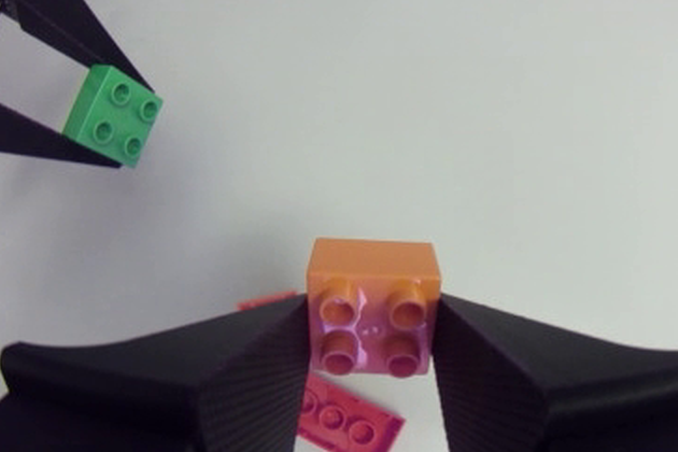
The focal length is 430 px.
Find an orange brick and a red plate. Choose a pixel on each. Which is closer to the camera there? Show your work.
Orange brick: pixel (374, 305), depth ≈ 9.9 cm
Red plate: pixel (344, 424), depth ≈ 18.1 cm
Comparison: 9.9 < 18.1
Closer to the camera: orange brick
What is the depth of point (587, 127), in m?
0.257
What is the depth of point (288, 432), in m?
0.081
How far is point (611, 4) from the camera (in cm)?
31.3
